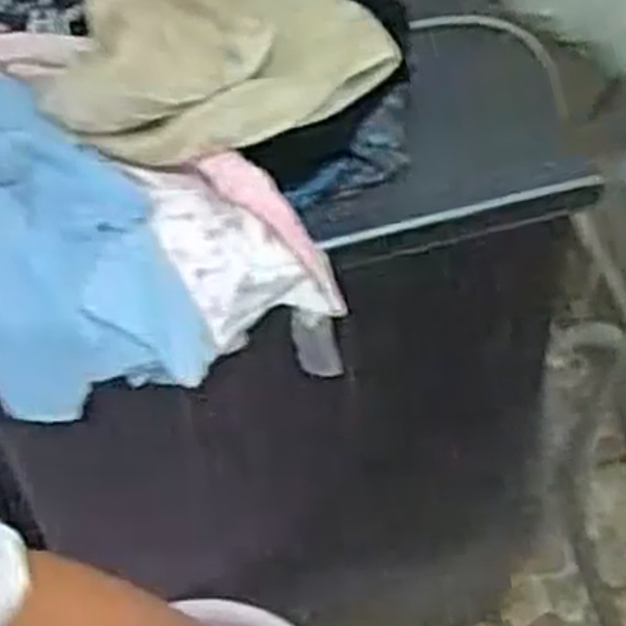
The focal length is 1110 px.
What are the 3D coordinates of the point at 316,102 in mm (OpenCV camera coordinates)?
(4, -170, 902)

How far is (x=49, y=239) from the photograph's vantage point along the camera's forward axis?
899 millimetres

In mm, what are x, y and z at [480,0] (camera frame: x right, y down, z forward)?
(181, -337, 1191)

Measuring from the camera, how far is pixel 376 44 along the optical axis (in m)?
0.94

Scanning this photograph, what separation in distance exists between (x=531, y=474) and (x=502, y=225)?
0.84 metres

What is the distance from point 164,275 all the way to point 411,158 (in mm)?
251

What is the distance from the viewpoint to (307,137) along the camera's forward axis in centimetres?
91.4

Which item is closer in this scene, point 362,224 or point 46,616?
point 46,616

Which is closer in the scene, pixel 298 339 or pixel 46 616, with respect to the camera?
pixel 46 616

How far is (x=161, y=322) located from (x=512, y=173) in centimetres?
33.3

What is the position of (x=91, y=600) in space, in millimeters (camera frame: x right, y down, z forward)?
(-76, 100, 393)

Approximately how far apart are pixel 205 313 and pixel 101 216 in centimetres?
11.4

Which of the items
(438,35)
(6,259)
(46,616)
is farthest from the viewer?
(438,35)

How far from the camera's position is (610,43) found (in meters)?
1.22

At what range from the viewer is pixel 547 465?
173.3 centimetres

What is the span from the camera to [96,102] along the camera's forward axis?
916 mm

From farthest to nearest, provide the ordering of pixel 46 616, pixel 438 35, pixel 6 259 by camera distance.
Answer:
pixel 438 35 > pixel 6 259 > pixel 46 616

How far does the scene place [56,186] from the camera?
0.91 meters

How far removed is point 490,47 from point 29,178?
50.6 centimetres

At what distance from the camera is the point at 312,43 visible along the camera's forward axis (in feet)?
3.05

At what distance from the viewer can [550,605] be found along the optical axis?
5.322 ft

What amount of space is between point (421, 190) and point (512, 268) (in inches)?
5.11

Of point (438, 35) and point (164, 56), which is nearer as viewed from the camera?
point (164, 56)
